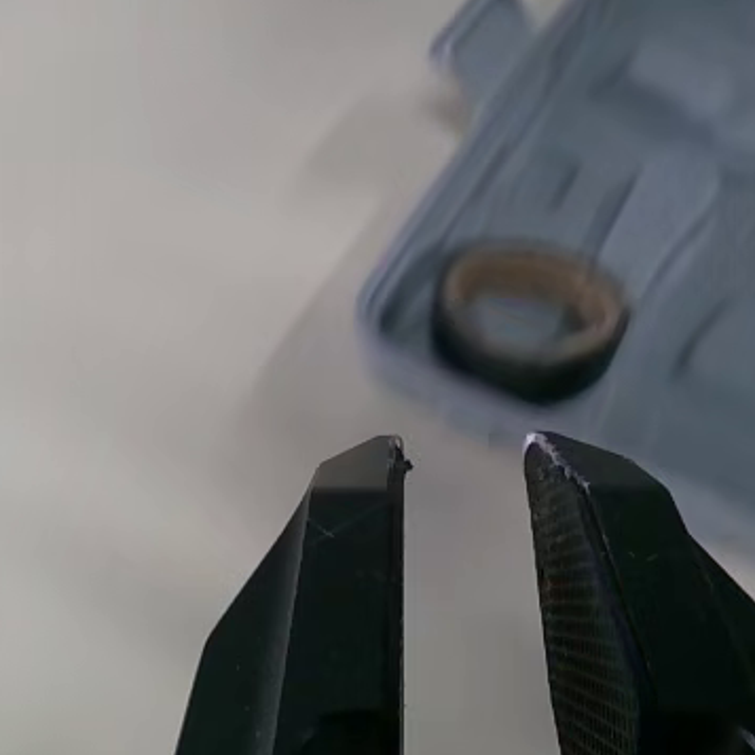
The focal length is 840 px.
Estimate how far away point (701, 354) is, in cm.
19.9
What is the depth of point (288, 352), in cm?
19.9
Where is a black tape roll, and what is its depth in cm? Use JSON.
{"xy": [548, 373], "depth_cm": 18.1}
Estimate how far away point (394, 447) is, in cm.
9.0
